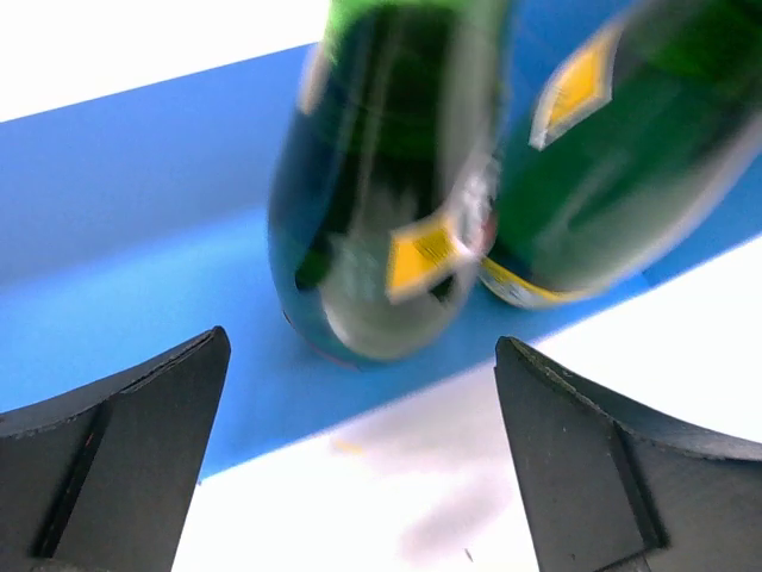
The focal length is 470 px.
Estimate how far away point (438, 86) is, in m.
0.072
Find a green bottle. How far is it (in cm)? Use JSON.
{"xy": [641, 131], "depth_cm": 11.4}
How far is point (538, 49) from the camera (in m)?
0.247
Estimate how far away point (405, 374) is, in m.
0.208
